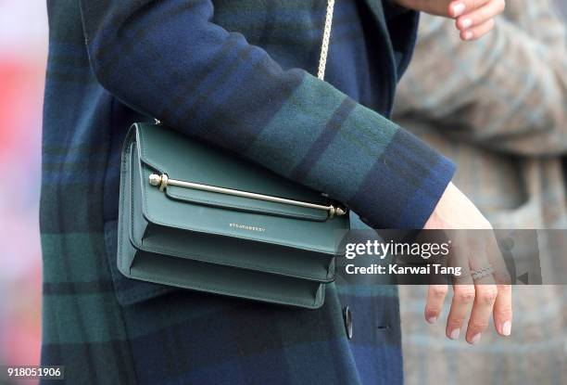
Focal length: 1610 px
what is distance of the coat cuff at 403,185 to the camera 1.44 metres.
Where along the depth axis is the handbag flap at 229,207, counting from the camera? 1.43 metres.
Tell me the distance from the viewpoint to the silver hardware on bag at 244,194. 1.44 metres.
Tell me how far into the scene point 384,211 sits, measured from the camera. 1.44 metres.
